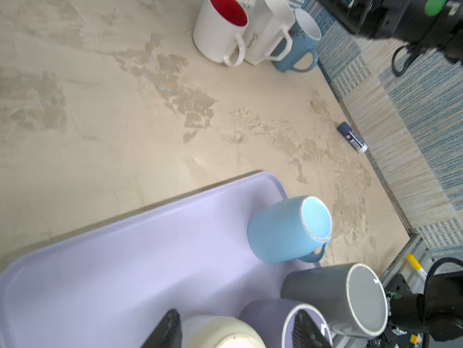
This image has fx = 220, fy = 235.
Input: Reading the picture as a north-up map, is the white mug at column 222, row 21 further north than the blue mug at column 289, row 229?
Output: Yes
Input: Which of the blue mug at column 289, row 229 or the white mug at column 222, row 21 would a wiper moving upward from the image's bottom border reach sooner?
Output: The blue mug
